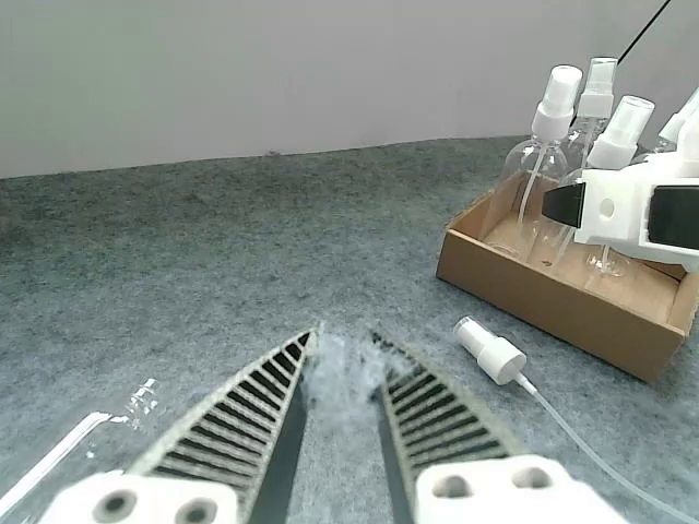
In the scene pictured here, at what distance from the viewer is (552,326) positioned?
31.9 cm

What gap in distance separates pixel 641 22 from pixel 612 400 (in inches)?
21.07

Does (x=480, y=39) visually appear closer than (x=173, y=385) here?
No

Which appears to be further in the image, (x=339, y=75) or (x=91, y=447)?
(x=339, y=75)

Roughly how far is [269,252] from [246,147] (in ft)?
0.534

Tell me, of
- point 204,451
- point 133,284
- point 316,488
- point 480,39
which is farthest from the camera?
point 480,39

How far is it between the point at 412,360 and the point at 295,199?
0.328 m

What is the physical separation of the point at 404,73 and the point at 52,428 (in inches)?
17.05

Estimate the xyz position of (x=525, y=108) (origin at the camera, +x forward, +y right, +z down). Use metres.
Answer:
(0.609, 0.217, -0.189)

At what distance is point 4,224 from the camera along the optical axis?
35.2 centimetres

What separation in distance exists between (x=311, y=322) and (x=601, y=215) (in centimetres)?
17.2

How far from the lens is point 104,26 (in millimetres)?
373

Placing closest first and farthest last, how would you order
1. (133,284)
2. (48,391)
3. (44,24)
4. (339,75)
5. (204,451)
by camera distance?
(204,451) → (48,391) → (133,284) → (44,24) → (339,75)

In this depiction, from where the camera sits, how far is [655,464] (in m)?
0.254

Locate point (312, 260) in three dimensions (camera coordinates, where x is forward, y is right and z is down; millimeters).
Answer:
(361, -27, -1)

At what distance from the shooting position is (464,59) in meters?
0.528

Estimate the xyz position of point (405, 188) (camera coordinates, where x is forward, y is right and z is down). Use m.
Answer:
(0.473, 0.054, -0.071)

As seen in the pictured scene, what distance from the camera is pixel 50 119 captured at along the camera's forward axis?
0.393m

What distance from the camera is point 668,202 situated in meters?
0.216

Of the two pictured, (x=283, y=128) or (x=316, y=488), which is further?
(x=283, y=128)

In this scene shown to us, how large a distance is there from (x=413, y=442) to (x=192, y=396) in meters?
0.189

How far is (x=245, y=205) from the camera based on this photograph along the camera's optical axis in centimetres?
41.2

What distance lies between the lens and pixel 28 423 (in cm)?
23.1
